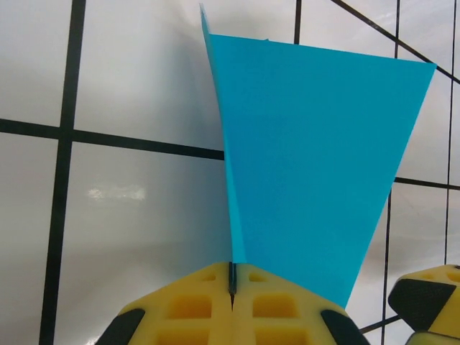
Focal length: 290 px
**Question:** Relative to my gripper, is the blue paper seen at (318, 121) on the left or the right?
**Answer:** Should be right.

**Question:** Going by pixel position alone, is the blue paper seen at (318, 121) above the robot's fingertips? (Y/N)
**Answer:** Y.

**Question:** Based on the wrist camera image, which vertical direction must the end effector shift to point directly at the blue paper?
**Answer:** Shift up, then it points at the blue paper.

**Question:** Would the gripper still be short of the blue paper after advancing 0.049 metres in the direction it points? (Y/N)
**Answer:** N

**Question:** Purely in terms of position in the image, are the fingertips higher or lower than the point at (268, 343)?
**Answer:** The fingertips are higher in the image.

